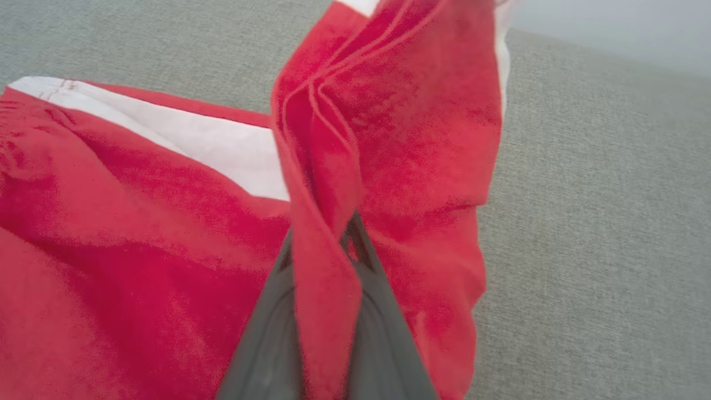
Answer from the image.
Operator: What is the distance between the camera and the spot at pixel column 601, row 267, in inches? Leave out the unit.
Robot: 7.2
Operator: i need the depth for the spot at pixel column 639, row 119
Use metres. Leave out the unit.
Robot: 0.234
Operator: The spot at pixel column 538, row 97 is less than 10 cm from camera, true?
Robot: No.
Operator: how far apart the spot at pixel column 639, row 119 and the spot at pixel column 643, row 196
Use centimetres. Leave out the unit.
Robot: 6.0
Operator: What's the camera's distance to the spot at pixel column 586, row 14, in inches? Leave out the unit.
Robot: 15.2
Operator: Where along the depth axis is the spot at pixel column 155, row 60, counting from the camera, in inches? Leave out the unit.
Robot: 8.8
